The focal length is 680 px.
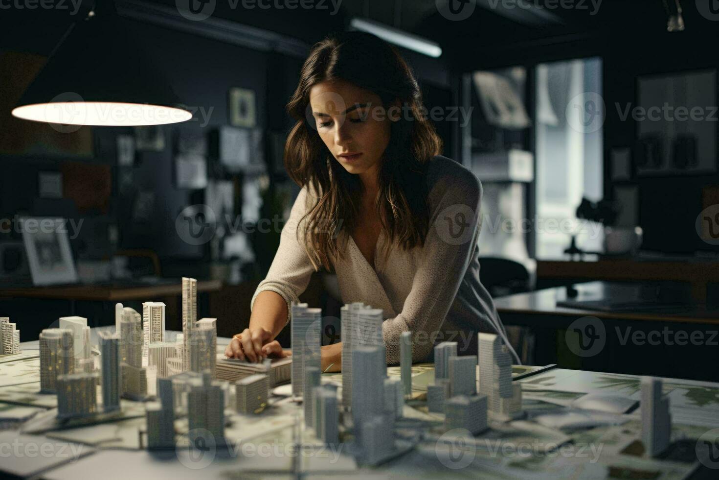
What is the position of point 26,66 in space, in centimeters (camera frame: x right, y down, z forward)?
(-192, -99, 391)

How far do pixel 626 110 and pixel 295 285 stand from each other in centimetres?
449

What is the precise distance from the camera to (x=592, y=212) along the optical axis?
3.68 metres

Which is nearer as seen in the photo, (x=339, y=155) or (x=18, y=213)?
(x=339, y=155)

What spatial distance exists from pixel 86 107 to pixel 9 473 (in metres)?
1.23

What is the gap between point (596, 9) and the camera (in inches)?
223

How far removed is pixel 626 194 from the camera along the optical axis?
17.6 ft

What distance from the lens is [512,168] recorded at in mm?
6641

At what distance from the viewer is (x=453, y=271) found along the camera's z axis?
1.55 meters

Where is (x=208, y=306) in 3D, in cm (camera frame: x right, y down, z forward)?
(-86, 38, 386)

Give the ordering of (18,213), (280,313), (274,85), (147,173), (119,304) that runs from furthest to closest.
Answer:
1. (274,85)
2. (147,173)
3. (18,213)
4. (280,313)
5. (119,304)

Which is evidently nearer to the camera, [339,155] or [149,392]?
[149,392]

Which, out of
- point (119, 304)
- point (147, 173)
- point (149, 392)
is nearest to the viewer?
point (149, 392)

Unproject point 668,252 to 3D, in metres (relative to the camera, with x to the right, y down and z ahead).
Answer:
(2.29, 0.09, 5.04)

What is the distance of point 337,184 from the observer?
5.95 feet

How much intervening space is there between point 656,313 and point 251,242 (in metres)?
3.49

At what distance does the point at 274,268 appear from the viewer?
180 cm

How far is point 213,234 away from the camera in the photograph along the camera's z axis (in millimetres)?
5020

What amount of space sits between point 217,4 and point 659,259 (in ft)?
11.0

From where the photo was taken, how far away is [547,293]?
304 cm

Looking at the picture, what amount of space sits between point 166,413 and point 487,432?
425 millimetres

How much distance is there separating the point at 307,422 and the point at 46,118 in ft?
4.04
